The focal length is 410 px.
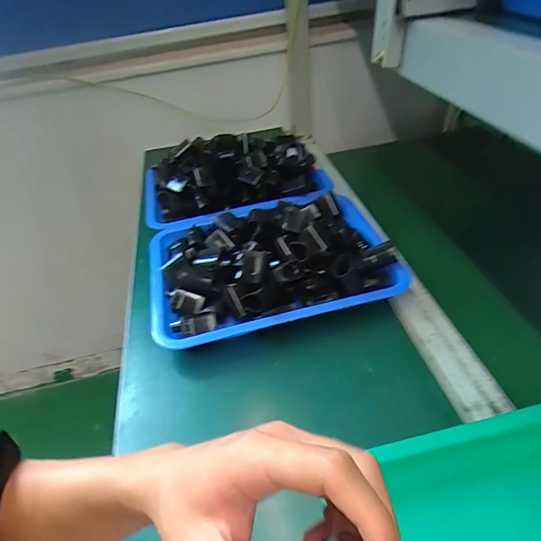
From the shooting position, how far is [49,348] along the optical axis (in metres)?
1.363

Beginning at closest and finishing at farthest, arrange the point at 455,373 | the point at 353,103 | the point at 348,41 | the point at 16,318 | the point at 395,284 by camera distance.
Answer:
the point at 455,373
the point at 395,284
the point at 348,41
the point at 353,103
the point at 16,318

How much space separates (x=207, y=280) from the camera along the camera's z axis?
538 millimetres

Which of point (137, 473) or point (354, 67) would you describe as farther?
point (354, 67)

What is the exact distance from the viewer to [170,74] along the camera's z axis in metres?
0.898

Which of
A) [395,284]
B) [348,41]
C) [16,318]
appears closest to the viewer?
[395,284]

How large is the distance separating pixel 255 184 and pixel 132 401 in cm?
41.3

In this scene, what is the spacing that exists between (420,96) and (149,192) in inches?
28.36

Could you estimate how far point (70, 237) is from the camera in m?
1.157

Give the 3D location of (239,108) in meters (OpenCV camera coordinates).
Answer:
(-0.084, -0.434, 1.095)

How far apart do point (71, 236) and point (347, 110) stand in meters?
0.828

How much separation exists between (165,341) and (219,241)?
0.182 m

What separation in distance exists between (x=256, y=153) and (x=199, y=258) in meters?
0.274

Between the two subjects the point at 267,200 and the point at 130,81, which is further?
the point at 130,81

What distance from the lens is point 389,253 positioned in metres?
0.539

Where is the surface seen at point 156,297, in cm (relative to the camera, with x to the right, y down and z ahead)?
(-15.4, 3.7, 55.3)

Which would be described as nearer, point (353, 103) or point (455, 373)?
point (455, 373)

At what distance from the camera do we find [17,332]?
4.298 feet

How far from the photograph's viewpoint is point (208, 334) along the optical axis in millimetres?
476

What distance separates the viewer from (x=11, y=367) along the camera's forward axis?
1.355 m

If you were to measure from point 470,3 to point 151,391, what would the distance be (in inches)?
23.16

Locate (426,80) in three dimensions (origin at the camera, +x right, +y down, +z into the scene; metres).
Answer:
(0.217, -0.265, 0.569)

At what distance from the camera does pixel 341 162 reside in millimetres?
962
